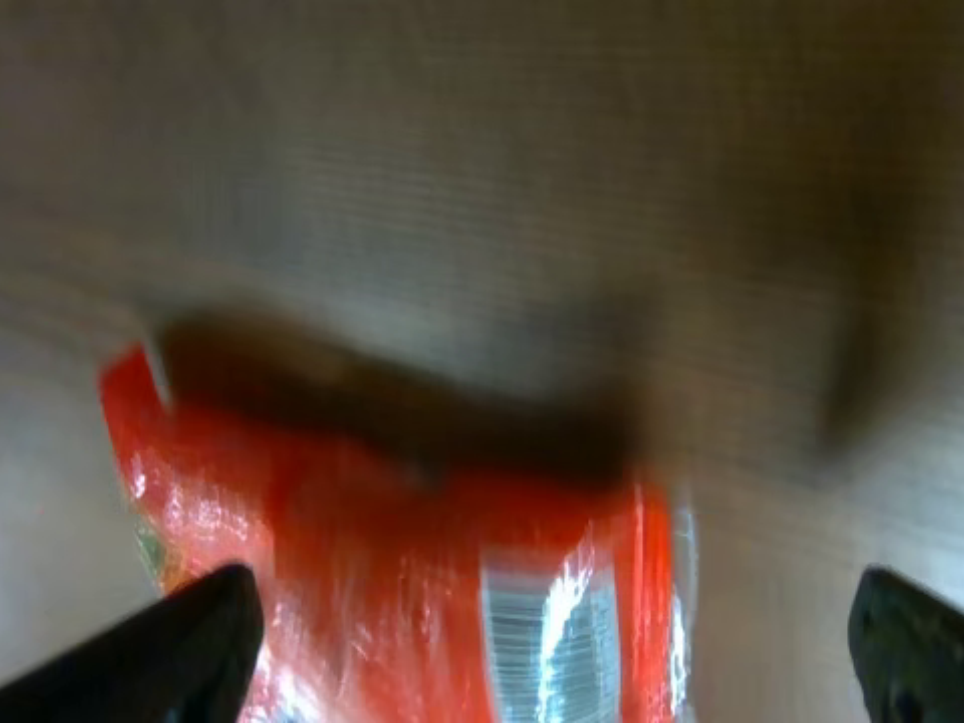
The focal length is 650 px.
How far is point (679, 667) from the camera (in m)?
0.141
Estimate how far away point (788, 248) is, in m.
0.100
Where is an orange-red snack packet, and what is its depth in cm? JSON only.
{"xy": [470, 603], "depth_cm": 12.6}
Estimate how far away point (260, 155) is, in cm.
13.4
